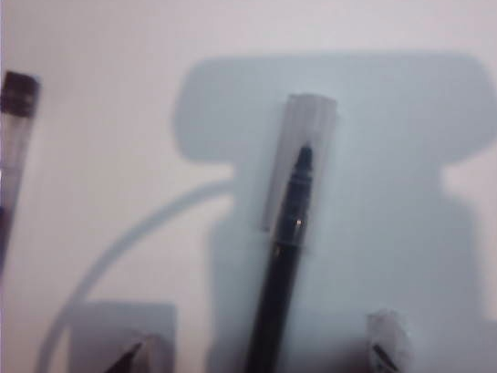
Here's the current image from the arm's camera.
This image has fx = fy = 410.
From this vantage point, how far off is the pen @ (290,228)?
10.5 centimetres
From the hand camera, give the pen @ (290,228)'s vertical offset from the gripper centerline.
Up 1.8 centimetres
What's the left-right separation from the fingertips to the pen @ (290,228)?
Right 0.7 centimetres
